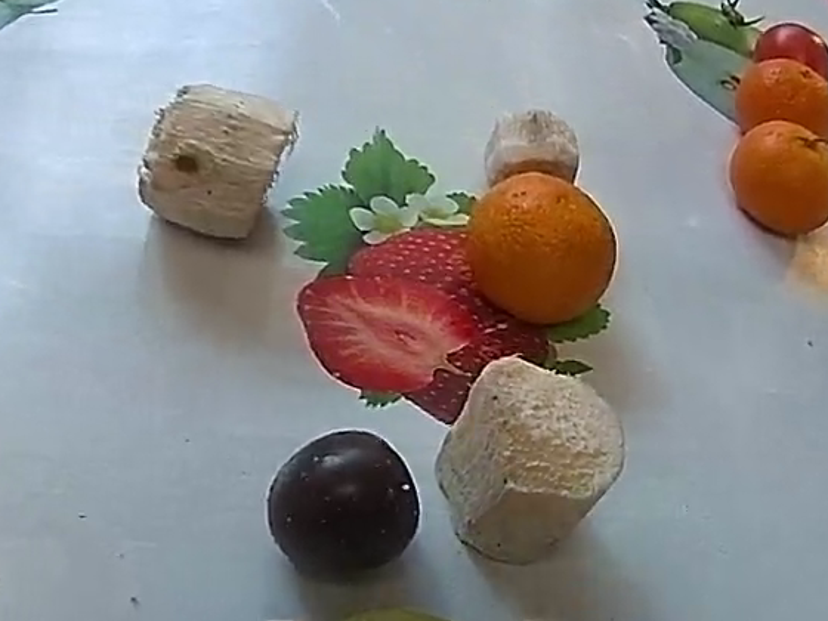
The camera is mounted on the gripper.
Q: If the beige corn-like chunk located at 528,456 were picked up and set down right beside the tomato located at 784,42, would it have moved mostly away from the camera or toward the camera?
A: away from the camera
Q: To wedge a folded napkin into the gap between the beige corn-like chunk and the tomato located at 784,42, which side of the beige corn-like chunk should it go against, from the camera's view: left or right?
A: right
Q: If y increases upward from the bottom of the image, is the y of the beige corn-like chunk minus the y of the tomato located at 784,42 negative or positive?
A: negative
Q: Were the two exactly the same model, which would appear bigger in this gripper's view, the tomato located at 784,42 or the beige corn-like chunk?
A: the beige corn-like chunk
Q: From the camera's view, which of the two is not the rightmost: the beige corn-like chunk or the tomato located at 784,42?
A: the beige corn-like chunk
